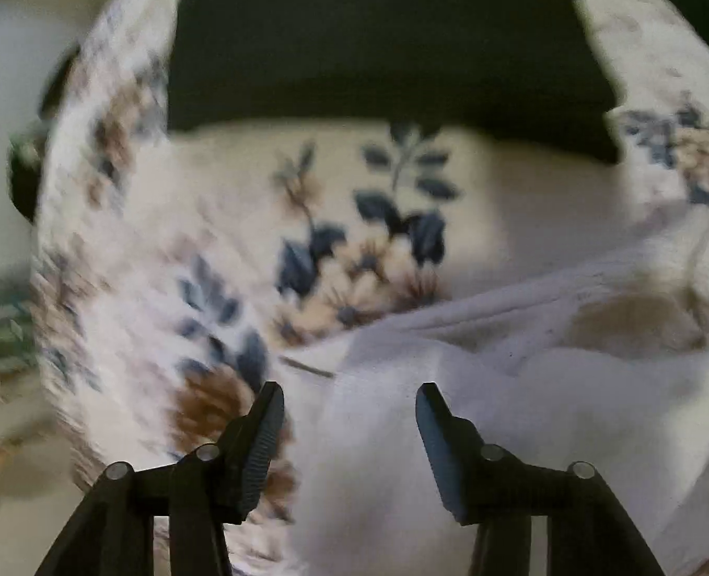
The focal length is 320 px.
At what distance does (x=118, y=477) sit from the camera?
0.178ft

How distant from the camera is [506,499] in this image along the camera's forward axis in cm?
5.4

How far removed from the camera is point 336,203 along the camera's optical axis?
0.550ft

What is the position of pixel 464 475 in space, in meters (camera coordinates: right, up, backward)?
(0.027, -0.045, -0.064)

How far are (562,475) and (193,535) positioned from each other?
0.085 meters

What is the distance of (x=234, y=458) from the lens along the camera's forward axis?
0.069 metres

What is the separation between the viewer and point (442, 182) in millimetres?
149

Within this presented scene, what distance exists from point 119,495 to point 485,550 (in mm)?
83

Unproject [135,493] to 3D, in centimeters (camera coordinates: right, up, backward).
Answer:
(-5.5, -5.1, -5.4)

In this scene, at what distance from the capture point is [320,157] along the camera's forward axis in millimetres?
168

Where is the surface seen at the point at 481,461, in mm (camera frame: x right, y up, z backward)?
(33, -43, -67)

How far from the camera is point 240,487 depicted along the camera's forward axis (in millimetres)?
62

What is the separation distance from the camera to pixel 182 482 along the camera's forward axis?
0.056 m

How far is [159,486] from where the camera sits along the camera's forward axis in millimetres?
58

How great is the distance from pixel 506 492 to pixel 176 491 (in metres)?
0.076

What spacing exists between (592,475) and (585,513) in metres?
0.013

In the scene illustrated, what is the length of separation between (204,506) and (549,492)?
0.257ft
